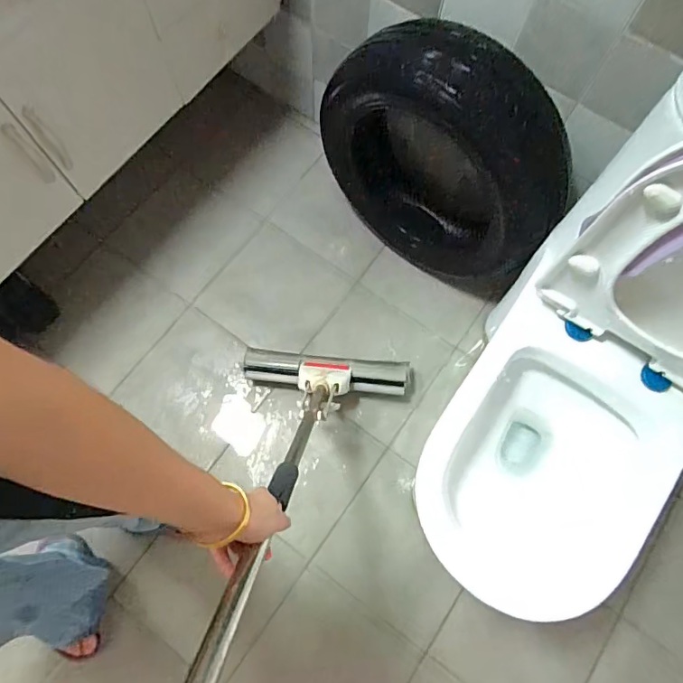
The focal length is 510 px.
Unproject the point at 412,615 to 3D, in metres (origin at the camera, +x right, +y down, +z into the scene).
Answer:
(0.156, 0.603, 1.113)

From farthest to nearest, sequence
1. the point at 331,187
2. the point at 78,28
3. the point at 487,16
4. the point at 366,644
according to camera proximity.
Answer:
the point at 331,187 > the point at 366,644 > the point at 487,16 > the point at 78,28

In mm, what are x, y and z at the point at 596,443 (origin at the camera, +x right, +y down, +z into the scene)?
(478, 190, 947)

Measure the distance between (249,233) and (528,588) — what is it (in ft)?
3.61

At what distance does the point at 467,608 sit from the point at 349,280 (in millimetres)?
845

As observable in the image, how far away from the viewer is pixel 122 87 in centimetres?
98.2

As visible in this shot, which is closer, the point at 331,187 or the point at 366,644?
the point at 366,644

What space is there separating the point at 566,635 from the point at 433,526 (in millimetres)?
622

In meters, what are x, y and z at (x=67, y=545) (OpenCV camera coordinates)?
(-0.576, 0.428, 1.063)

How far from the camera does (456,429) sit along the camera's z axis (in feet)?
2.85

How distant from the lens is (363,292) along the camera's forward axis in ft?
4.53

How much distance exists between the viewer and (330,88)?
110.9cm

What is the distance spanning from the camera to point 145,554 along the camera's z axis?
1.15 m

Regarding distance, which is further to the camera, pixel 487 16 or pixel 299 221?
pixel 299 221

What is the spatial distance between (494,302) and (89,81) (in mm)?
1006

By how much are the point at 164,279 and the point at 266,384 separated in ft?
1.60

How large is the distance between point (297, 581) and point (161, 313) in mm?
796

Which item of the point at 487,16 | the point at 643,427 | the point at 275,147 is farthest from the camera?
the point at 275,147

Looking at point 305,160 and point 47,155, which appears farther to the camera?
point 305,160

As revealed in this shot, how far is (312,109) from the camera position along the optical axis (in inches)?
59.77

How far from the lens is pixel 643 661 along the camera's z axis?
3.815 ft

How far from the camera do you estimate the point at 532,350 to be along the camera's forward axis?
88.3 cm

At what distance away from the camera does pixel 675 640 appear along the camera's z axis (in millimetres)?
1157
